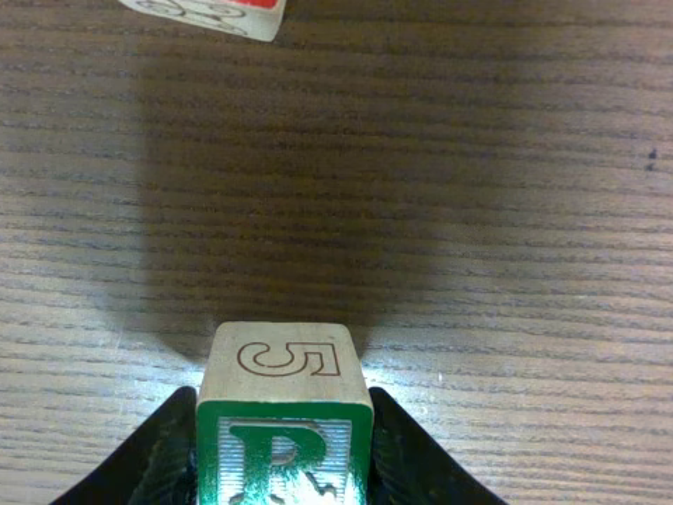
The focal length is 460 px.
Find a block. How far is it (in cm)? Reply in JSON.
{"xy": [286, 411], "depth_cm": 7.4}
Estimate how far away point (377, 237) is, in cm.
9.7
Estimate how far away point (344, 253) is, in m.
0.10
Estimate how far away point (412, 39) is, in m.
0.09
